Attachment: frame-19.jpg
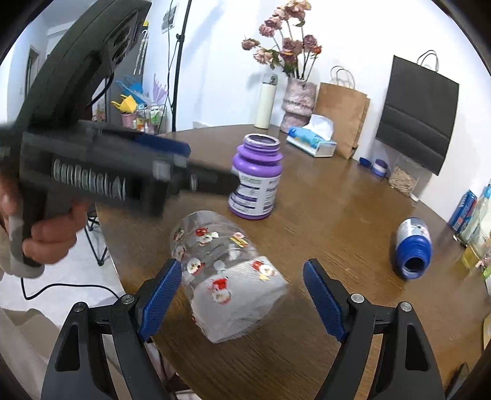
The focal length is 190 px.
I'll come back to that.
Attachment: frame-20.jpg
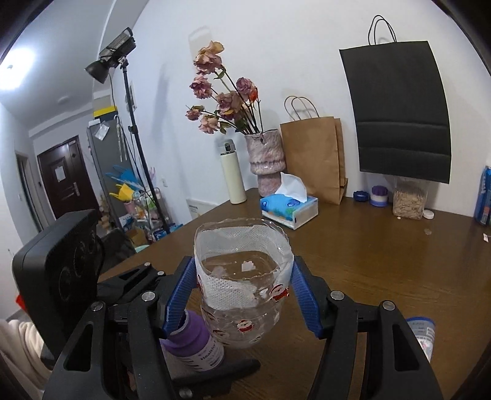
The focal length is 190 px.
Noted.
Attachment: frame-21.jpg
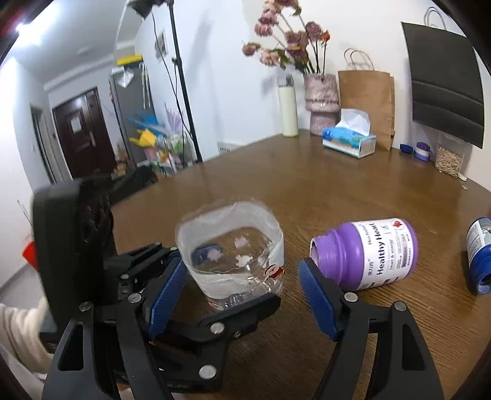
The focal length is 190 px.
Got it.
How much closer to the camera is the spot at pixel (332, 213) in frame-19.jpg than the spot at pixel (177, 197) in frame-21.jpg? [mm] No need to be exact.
81
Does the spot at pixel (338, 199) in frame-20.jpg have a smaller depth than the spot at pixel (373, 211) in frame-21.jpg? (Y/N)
N.
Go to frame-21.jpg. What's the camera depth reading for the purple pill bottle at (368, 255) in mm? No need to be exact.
121
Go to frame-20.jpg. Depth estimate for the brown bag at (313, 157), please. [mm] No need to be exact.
541
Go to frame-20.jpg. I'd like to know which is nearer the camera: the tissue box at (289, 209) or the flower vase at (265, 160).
tissue box
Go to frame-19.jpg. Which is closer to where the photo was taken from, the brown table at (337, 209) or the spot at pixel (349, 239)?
spot at pixel (349, 239)
